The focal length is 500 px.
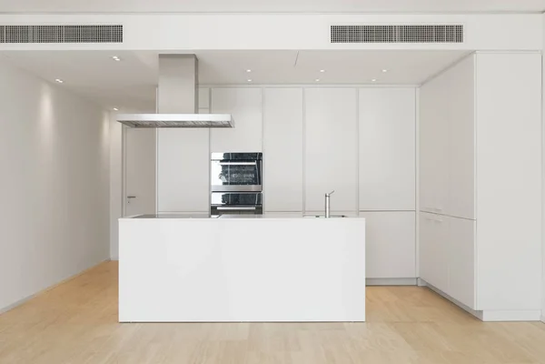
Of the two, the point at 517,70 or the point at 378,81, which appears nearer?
the point at 517,70

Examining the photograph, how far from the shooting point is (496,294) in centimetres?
423

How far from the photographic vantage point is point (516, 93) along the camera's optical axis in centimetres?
425

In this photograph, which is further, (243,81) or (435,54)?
(243,81)

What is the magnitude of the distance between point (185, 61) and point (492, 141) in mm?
2765

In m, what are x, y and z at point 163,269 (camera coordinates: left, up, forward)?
(0.89, -0.72, 4.12)

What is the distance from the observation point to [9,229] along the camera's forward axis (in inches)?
185

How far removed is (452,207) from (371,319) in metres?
1.34

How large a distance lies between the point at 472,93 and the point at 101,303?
12.9ft

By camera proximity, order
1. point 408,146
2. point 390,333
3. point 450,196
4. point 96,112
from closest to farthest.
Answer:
point 390,333, point 450,196, point 408,146, point 96,112

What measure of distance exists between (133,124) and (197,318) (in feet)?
6.38

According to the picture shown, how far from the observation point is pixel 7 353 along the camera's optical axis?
3404 mm

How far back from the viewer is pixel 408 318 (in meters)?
4.33

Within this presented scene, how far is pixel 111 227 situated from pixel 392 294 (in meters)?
4.52

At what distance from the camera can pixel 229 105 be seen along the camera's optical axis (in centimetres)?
576

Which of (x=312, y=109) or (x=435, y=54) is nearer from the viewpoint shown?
(x=435, y=54)

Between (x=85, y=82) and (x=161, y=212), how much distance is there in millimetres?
1650

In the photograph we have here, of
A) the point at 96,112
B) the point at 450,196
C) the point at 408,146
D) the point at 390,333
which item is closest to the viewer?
the point at 390,333

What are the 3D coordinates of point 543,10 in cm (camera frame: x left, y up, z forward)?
(-227, 143, 420)

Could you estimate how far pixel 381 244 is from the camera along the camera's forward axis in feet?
18.8

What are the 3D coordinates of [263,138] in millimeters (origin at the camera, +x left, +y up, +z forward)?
(99, 496, 5758)

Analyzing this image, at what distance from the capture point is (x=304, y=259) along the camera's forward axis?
4168 millimetres

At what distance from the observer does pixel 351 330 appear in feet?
12.9
